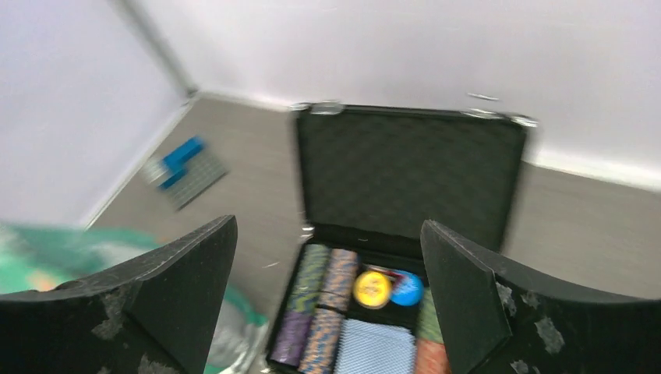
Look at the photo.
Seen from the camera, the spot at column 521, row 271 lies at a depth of 8.7 centimetres.
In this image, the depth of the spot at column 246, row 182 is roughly 68.8 centimetres.
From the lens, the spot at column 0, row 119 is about 60.4 centimetres away.
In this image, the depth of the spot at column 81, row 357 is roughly 6.1 centimetres.
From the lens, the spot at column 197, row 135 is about 79.9 centimetres away.
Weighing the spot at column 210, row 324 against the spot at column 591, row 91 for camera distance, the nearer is the spot at column 210, row 324.
